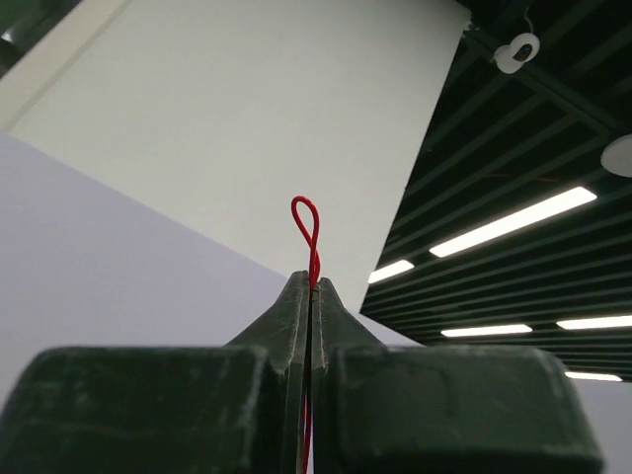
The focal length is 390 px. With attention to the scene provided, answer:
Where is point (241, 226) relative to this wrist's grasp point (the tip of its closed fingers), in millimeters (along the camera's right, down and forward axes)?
(-142, -37, 586)

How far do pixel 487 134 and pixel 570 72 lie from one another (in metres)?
0.29

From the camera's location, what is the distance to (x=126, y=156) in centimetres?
69.6

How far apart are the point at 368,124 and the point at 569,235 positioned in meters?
1.20

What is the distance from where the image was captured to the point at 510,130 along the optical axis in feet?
4.16

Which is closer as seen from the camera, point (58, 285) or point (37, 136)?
point (58, 285)

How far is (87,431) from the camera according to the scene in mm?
30

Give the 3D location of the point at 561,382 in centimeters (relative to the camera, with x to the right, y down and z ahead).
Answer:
(2.1, 1.3, 3.3)

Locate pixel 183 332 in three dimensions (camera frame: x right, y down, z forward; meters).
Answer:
(-0.217, 0.154, 0.622)

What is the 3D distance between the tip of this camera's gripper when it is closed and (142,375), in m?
0.12

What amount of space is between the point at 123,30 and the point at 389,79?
22.74 inches

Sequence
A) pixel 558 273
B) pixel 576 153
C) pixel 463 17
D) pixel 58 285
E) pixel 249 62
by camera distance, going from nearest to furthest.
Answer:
pixel 58 285 → pixel 249 62 → pixel 463 17 → pixel 576 153 → pixel 558 273

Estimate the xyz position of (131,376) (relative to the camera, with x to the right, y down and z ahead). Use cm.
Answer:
(-1.6, 1.2, 3.3)

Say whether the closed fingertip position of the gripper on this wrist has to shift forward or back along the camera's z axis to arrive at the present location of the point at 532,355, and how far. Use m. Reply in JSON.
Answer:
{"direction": "back", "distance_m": 0.114}

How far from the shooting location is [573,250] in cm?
168.4

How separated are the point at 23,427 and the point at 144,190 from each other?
2.388 ft

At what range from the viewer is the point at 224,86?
78.9cm

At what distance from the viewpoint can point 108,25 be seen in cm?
73.9

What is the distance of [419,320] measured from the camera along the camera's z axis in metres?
3.14

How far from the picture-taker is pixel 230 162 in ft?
2.49

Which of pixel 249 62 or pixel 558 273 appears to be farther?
pixel 558 273

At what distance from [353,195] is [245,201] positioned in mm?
228

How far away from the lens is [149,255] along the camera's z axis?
2.080ft

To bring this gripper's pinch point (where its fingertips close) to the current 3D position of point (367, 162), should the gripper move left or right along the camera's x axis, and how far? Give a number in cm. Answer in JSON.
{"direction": "right", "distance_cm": 11.4}

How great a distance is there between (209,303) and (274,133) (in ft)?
1.21

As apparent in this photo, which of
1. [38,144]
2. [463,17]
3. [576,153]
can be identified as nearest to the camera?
[38,144]
